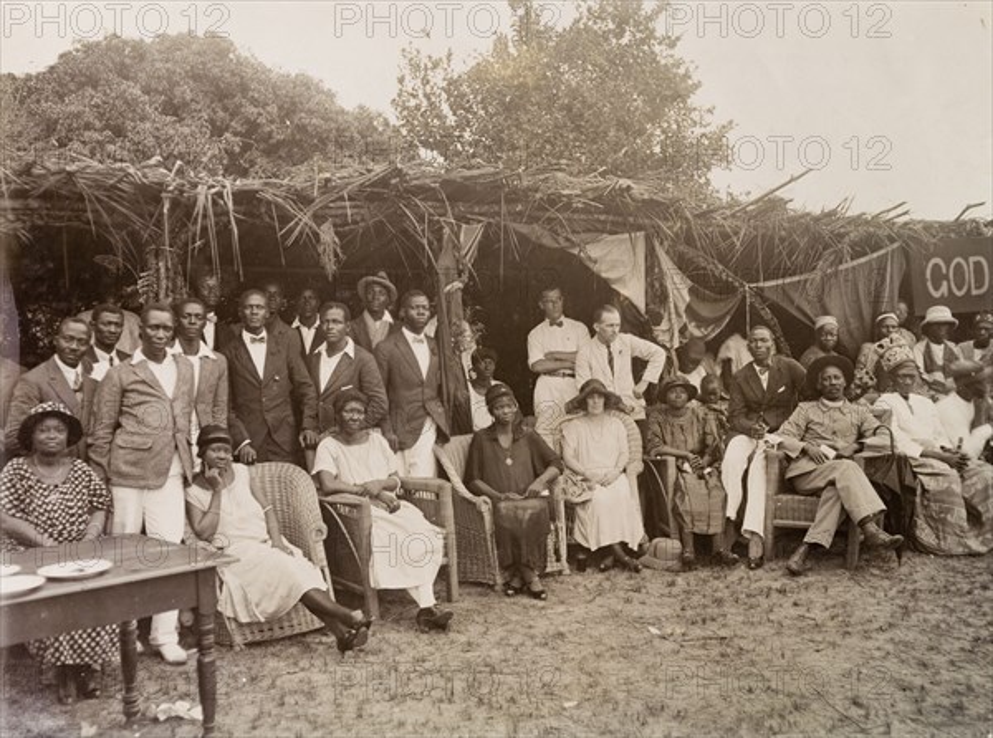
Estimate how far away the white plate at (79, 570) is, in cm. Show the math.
Opposite edges: (37, 573), (113, 563)
Actual span ≈ 28.8 cm
Span in the image = √((113 − 37)² + (573 − 563)²) = 77 px
Focal length ≈ 880 px
Depth = focal length × actual span / span in the image = 880 × 28.8 / 77 = 329.1 cm
